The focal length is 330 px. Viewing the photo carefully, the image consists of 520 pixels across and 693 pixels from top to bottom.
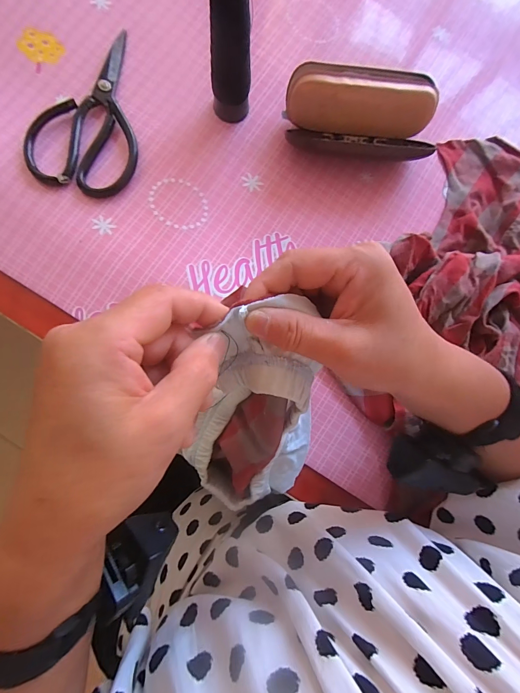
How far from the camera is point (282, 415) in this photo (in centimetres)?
24.3

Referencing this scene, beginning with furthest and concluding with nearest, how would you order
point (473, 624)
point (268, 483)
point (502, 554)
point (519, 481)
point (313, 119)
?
point (313, 119) → point (268, 483) → point (519, 481) → point (502, 554) → point (473, 624)

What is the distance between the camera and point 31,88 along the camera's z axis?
351 mm

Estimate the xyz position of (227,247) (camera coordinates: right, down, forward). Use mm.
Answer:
(-34, -105, 346)

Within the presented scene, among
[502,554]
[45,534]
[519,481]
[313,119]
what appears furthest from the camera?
[313,119]

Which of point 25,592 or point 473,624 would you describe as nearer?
point 25,592

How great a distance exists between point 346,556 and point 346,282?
0.185 m

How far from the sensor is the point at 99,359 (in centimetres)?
12.7

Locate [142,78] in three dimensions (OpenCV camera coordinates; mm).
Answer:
(-130, -297, 362)

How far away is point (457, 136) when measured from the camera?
1.271 ft

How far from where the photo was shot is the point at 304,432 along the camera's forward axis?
1.029 ft

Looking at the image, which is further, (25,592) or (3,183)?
(3,183)

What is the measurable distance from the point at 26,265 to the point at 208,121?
0.807 feet

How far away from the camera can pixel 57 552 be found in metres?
0.131

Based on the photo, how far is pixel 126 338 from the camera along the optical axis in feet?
0.438

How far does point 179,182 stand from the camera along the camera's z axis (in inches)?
13.90

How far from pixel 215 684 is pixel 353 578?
0.100 metres

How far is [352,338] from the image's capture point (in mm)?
164

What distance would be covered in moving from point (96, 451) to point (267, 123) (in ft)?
1.262

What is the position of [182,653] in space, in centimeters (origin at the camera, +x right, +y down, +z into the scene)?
(-5.0, 19.9, 21.2)

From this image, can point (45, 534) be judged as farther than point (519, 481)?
No

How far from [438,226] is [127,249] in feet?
1.133

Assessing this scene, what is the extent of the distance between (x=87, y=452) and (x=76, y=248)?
0.278 metres
